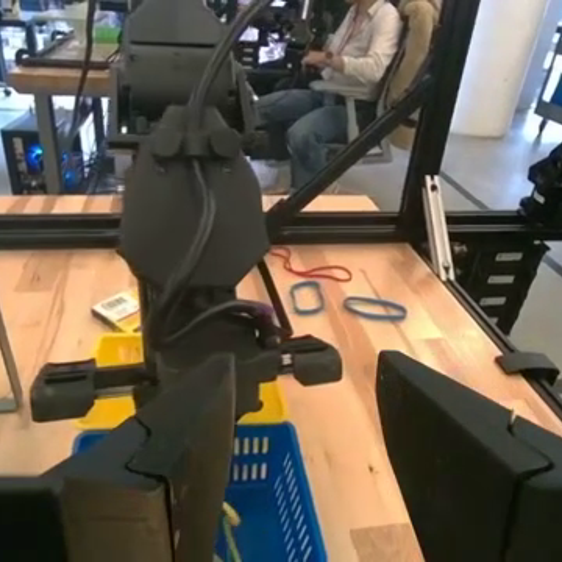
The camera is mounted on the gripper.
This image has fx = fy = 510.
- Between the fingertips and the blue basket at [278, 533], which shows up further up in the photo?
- the fingertips
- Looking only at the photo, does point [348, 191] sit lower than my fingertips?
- no
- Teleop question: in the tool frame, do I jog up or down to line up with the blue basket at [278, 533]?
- down
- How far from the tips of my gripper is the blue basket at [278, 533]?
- 29 centimetres
